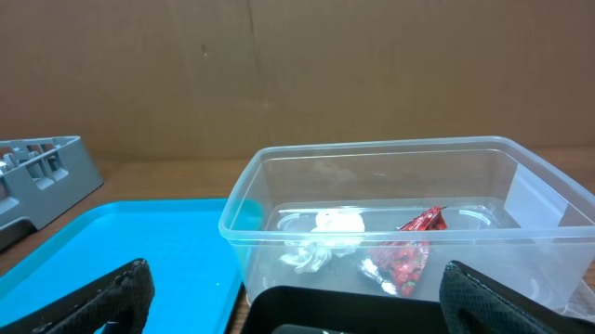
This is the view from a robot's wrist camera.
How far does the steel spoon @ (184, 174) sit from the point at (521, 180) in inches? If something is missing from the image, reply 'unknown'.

unknown

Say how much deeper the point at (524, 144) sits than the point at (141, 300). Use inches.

About 18.7 in.

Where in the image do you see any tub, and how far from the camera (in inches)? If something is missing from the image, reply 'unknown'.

(408, 200), 16.6 in

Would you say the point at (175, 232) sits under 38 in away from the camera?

Yes.

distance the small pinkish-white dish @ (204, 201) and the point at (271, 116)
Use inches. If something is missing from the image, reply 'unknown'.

unknown

